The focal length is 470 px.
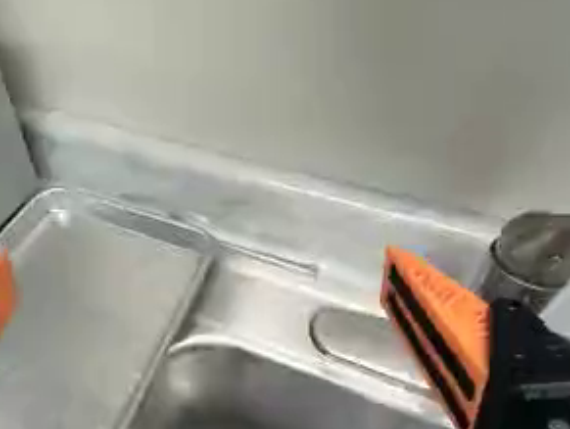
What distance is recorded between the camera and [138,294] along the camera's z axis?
1.584 ft

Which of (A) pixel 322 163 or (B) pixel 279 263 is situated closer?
(A) pixel 322 163

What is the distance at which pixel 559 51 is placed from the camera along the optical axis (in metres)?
0.361

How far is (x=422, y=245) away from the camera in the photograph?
0.489m

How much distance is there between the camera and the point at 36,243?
509 mm

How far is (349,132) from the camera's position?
1.473 feet

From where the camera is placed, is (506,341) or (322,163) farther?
(322,163)

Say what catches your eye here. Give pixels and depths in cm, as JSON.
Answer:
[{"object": "tray", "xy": [77, 351], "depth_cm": 43.4}]

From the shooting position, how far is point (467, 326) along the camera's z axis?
0.487ft

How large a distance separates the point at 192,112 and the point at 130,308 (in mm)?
212

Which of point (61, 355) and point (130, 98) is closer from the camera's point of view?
point (61, 355)

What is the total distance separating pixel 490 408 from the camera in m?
0.133

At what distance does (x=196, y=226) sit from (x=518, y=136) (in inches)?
12.65

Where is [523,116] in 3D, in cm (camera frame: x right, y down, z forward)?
(18.4, -8.0, 40.2)

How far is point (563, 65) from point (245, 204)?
29.8 centimetres

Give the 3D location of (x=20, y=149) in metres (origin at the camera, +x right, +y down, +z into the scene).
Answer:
(-0.296, -0.070, 0.476)

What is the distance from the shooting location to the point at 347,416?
0.474 metres

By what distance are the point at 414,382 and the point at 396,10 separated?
31.4 cm
